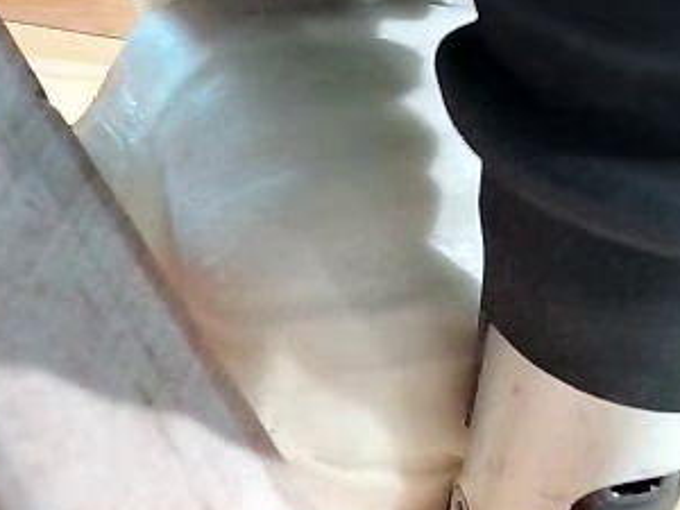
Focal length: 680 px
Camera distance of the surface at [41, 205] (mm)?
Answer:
63
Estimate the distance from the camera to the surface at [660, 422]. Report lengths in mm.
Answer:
63
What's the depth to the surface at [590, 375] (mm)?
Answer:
63
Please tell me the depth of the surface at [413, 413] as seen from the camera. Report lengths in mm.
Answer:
79
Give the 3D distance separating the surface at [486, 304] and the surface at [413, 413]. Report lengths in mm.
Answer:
18
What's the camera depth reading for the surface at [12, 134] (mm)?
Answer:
67
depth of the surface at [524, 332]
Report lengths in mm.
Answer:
64
